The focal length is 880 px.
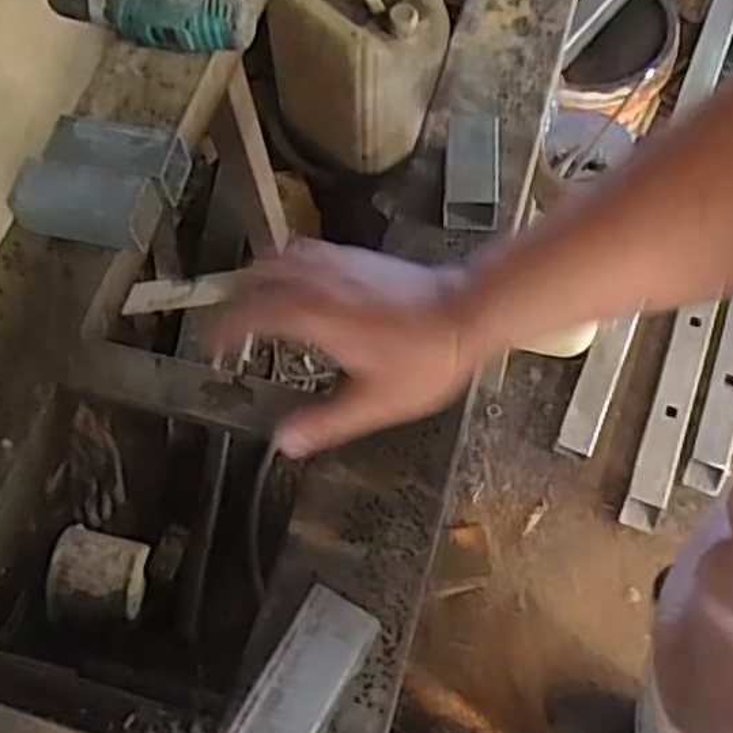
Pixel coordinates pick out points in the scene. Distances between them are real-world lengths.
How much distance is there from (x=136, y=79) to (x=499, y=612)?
94.7 cm

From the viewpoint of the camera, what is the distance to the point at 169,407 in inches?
25.13

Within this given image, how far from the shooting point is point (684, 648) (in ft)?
1.464

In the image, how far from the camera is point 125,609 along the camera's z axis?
4.379 feet

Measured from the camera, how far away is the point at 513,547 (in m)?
1.379

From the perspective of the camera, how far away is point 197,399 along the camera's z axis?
2.078ft

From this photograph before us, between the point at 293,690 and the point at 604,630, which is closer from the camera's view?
the point at 293,690

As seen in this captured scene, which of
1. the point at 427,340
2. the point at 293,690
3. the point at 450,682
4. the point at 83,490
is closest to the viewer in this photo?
the point at 427,340

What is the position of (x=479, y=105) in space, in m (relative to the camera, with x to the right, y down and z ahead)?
(0.093, -0.216, 0.710)

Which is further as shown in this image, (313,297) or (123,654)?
(123,654)

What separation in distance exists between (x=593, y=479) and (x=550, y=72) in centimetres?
85.2

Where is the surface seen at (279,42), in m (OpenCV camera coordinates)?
(-0.143, -0.533, 1.413)

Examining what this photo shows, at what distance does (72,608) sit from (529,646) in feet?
2.205

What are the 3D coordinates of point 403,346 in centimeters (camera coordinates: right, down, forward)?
(2.0, -1.1, 46.8)

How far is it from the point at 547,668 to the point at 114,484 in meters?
0.723

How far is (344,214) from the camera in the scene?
1.611 m

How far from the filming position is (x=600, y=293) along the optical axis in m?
0.465

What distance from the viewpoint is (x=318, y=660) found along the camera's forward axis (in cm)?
52.1

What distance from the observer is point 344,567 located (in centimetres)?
58.4

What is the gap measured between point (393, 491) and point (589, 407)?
0.849 meters

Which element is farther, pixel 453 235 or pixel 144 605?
pixel 144 605

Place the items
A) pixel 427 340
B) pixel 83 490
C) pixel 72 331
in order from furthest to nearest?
pixel 83 490 → pixel 72 331 → pixel 427 340

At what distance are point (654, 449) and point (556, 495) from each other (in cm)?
17.0
